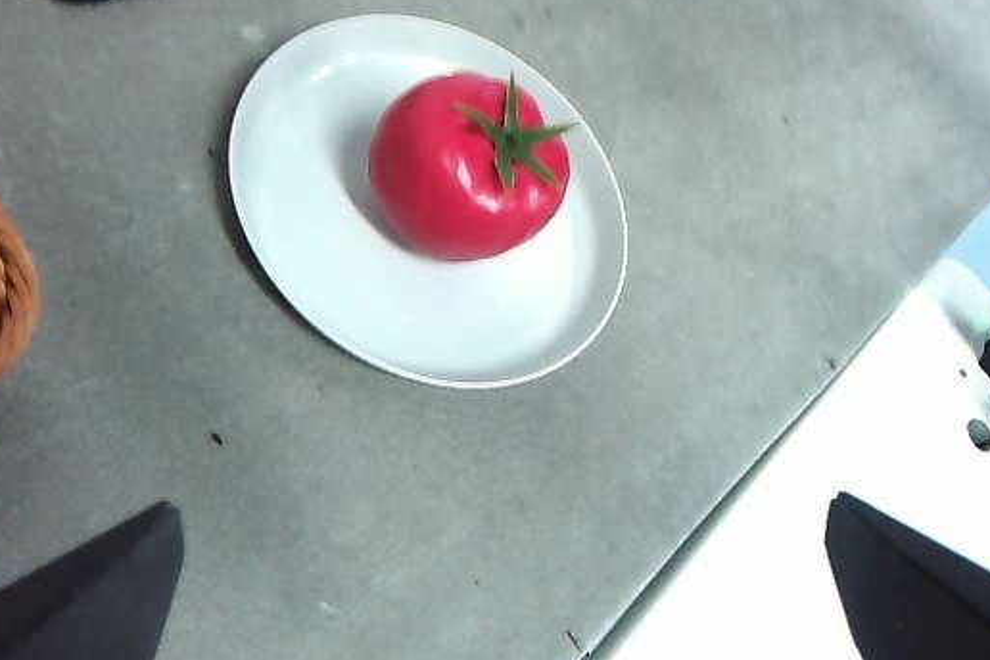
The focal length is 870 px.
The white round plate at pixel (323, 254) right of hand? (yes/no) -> no
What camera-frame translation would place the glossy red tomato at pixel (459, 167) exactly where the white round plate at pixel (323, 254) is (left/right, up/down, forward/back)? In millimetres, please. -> 59 to the left, 32 down and 27 forward
